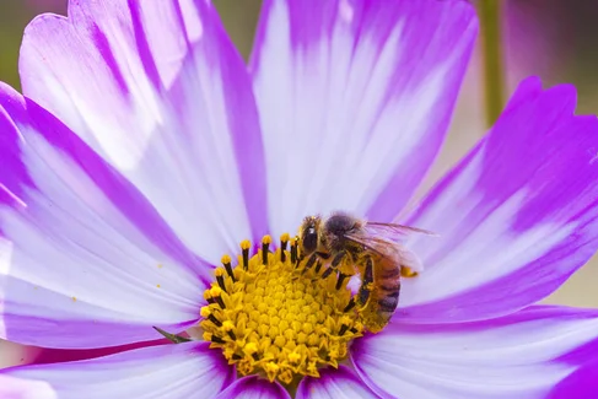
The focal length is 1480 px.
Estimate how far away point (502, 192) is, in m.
0.140
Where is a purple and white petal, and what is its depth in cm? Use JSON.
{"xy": [512, 377], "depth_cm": 13.0}
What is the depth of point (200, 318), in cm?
13.8
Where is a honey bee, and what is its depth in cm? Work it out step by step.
Position in the image: (364, 257)
Edge pixels: (305, 217), (400, 281)
Size in pixels = √((400 - 305)² + (281 - 217)²) = 115 px
Physical size ≈ 1.1 cm
Distance = focal length × physical size / size in pixels = 1480 × 1.1 / 115 = 14.2 cm
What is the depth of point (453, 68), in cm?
14.4
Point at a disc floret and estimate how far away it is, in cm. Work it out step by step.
Position in the image: (279, 312)
Edge pixels: (204, 292), (375, 329)
Size in pixels = √((375 - 204)² + (329 - 292)²) = 175 px
Physical size ≈ 1.6 cm
Distance = focal length × physical size / size in pixels = 1480 × 1.6 / 175 = 13.5 cm
